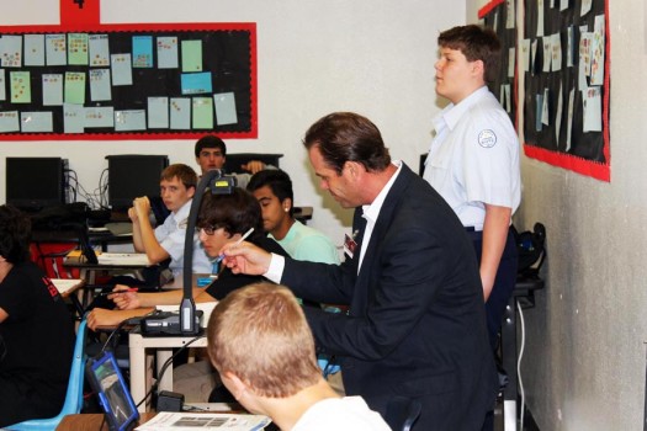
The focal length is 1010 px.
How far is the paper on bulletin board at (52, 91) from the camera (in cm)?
835.9
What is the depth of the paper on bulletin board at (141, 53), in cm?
828.9
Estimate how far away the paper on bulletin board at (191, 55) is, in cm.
828.9
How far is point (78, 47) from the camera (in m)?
8.305
